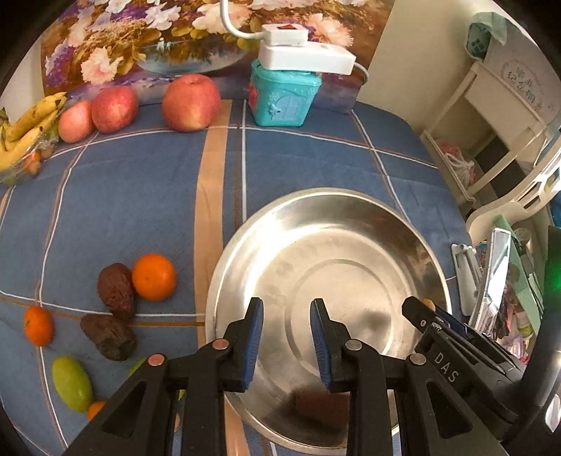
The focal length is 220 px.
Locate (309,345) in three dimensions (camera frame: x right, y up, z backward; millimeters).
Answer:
(21, -81, -163)

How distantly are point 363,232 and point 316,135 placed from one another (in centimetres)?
15.5

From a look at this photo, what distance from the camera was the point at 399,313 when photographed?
192 mm

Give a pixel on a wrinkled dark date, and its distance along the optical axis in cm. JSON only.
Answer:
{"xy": [116, 291], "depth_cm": 12.1}

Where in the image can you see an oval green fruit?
[71, 382]

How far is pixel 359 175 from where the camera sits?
0.828 feet

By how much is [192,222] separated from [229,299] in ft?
0.26

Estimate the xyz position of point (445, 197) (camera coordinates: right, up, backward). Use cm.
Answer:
(28.9, 8.8, -30.1)

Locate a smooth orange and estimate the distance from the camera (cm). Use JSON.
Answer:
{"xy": [153, 276], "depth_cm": 13.1}

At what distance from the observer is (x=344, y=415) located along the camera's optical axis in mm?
137

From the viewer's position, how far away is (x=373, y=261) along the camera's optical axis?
20.7cm

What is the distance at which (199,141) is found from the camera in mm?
216

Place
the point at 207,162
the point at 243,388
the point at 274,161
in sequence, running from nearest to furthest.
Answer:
the point at 243,388, the point at 207,162, the point at 274,161

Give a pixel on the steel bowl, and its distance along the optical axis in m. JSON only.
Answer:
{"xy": [350, 200], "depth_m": 0.195}

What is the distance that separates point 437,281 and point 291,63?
11.31 inches

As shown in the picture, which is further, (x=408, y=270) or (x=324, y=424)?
(x=408, y=270)

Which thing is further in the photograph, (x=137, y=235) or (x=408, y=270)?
(x=408, y=270)

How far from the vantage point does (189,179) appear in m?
0.19

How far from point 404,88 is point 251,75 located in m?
0.34

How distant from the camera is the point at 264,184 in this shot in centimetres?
20.5

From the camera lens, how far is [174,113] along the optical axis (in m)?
0.19

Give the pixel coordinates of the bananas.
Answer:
[27,122]
